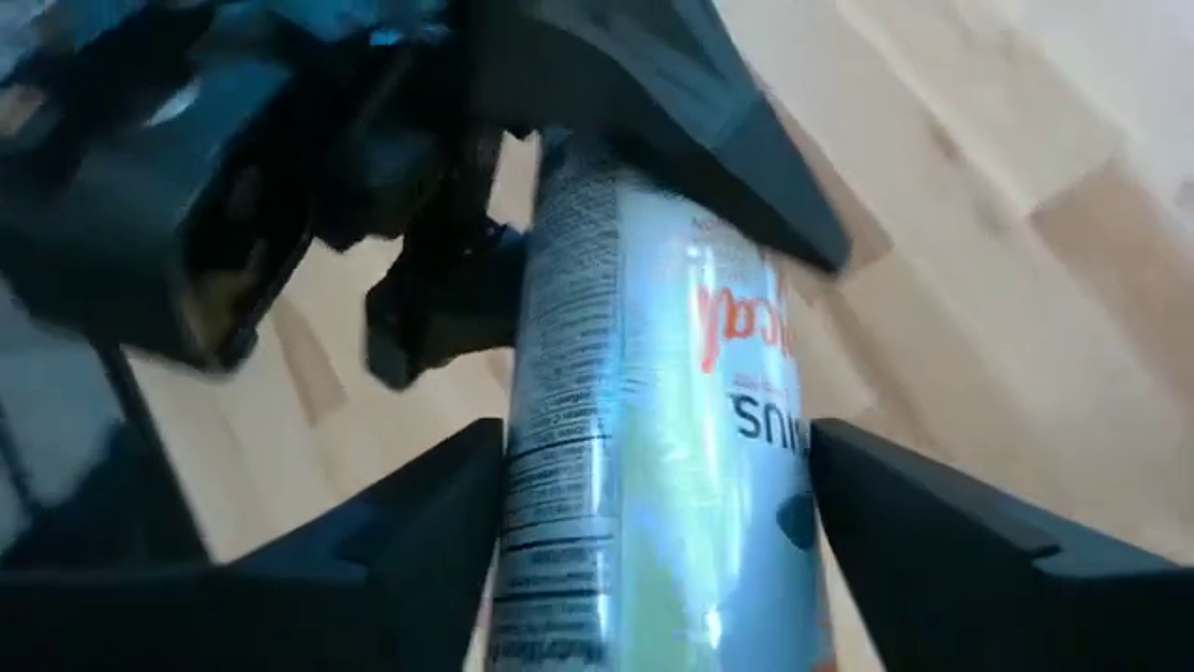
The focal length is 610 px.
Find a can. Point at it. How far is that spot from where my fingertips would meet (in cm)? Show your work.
Where the fingertips would meet: at (665, 440), depth ≈ 10.9 cm
Can: at (657, 547), depth ≈ 8.2 cm
Ahead = object depth - fingertip depth = 8.2 - 10.9 = -2.7 cm
Right of the fingertips ≈ -0.4 cm
Down from the fingertips ≈ 1.0 cm
Distance = √(ahead² + right² + down²) = √((-2.7)² + (-0.4)² + 1.0²) = 2.9 cm
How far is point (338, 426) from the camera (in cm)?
33.8
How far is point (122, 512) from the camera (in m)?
0.38
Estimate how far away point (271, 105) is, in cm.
10.0
